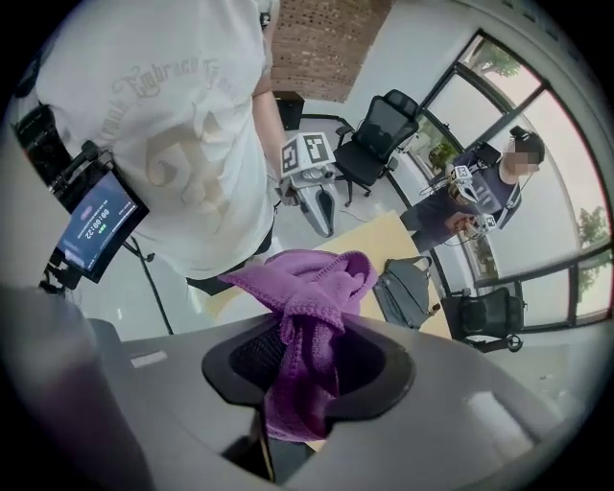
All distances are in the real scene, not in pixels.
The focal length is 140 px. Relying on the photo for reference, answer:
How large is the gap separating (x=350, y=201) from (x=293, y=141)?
4.834 ft

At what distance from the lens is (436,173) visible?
5.234 feet

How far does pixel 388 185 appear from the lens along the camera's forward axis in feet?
6.422

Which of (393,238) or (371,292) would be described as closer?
(371,292)

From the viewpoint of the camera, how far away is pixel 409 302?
547 mm

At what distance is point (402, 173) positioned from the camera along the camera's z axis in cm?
177.8

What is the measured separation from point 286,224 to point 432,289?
1.254m

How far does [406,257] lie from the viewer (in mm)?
676

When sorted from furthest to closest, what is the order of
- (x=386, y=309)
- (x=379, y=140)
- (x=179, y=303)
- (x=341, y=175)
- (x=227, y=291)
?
(x=341, y=175), (x=379, y=140), (x=179, y=303), (x=386, y=309), (x=227, y=291)

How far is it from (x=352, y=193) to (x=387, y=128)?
82.4cm

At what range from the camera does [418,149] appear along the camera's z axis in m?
1.674

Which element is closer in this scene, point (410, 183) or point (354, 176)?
point (354, 176)

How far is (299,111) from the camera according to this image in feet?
5.298

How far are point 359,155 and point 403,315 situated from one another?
1.467 metres

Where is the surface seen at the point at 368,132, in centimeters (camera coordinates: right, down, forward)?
(62.1, -114.4, 123.6)

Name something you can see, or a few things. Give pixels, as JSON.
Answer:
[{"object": "cloth", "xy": [310, 315]}]

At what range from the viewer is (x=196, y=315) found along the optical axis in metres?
0.954

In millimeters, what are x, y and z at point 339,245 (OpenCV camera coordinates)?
(127, 13, 607)
